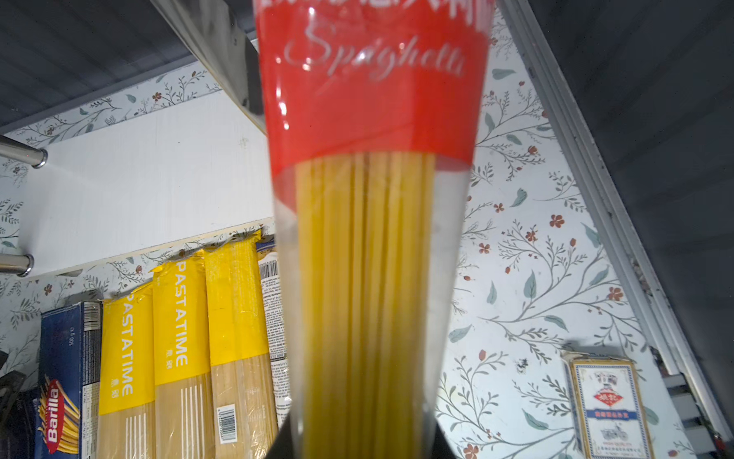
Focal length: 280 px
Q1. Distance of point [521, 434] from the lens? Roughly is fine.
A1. 12 in

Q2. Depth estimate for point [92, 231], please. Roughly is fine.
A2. 15 in

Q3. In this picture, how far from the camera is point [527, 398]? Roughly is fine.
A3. 13 in

